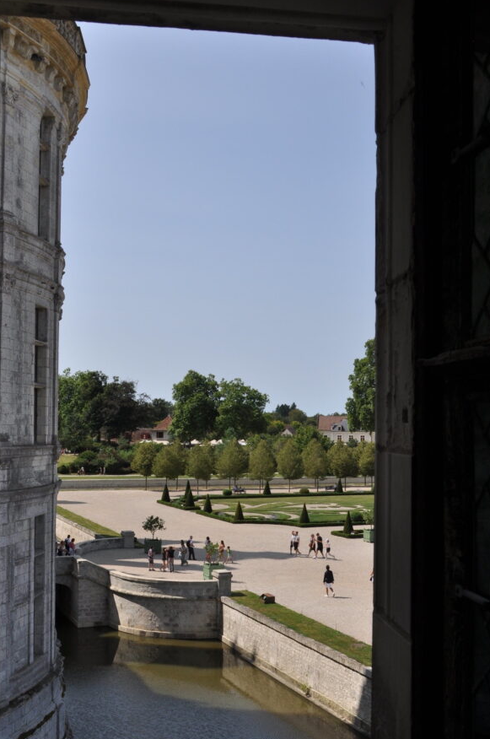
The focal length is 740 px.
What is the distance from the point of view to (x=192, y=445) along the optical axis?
7588 centimetres

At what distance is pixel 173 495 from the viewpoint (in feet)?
162

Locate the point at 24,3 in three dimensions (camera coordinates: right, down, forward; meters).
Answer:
(-0.78, -1.30, 2.66)

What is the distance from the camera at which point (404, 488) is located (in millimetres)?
2393

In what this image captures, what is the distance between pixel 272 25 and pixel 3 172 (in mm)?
10533

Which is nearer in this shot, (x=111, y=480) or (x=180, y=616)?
(x=180, y=616)

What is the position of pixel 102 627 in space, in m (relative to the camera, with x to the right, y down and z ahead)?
(-4.89, 8.84, 25.22)

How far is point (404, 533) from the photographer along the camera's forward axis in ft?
7.80

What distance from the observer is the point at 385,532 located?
2.60 metres

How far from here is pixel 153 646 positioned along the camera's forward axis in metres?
22.9

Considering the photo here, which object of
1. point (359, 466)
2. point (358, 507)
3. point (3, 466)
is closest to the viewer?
point (3, 466)

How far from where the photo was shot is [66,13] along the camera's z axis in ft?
8.92

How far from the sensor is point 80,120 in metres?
16.3

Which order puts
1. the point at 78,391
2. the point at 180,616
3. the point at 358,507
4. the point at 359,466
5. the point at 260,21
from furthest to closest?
the point at 78,391, the point at 359,466, the point at 358,507, the point at 180,616, the point at 260,21

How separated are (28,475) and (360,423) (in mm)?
44730

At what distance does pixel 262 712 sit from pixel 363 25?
17411mm

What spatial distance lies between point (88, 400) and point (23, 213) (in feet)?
193

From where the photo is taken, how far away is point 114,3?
262cm

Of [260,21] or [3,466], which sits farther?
[3,466]

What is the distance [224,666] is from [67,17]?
20535mm

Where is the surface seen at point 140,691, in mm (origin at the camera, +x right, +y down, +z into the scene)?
(-2686, 8265, 18846)

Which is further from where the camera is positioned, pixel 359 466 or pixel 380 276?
pixel 359 466

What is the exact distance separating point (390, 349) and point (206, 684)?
18974 millimetres
